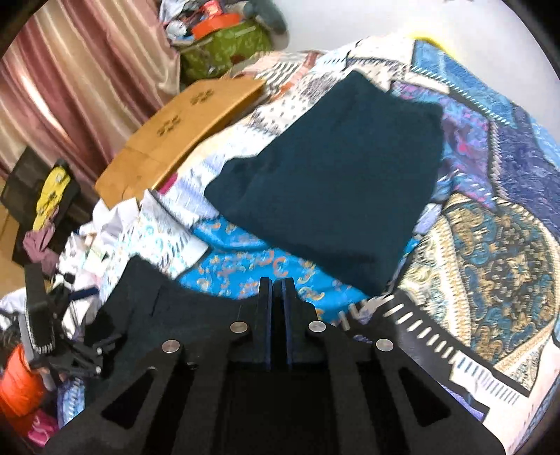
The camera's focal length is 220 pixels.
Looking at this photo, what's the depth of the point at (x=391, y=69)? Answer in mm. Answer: ~270 millimeters
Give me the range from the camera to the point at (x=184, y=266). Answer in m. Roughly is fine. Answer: ~0.27 meters
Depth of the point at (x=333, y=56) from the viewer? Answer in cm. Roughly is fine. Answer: ~36 centimeters
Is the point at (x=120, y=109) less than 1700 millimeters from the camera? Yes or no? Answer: yes
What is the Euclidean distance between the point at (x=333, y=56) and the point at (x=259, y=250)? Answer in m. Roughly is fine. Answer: ~0.46 meters
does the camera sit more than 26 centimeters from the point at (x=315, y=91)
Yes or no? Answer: yes
